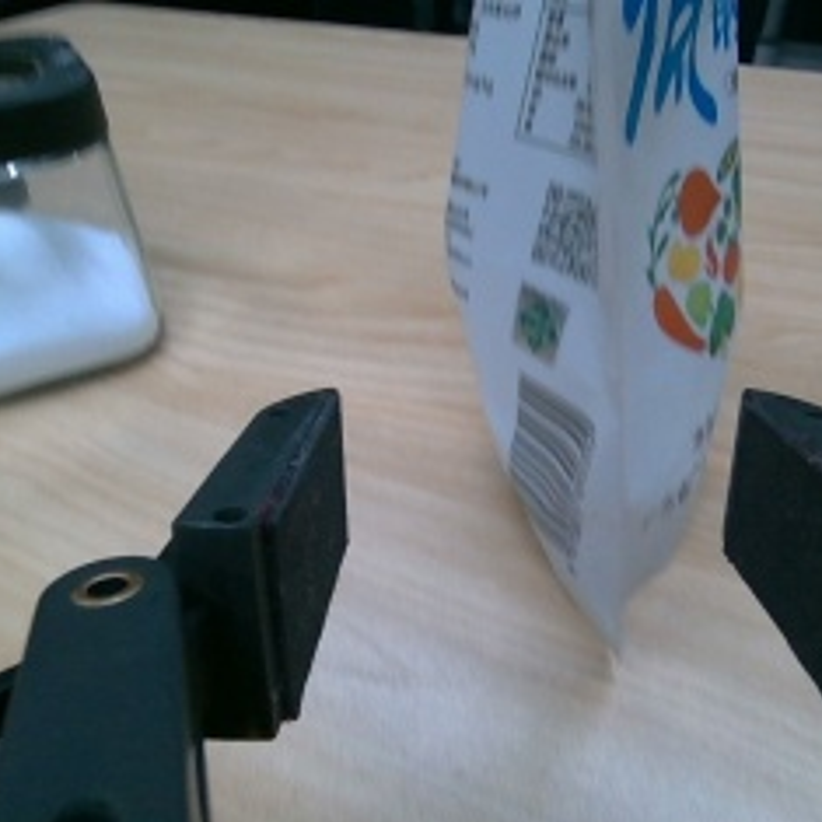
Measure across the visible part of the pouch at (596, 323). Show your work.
Physical size: about 5.3 cm
Endpoints: (466, 323), (736, 323)
Size in pixels = 736 - 466 = 270 px
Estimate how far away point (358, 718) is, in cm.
14.6
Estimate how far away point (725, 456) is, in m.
0.201
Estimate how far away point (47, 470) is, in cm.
20.1
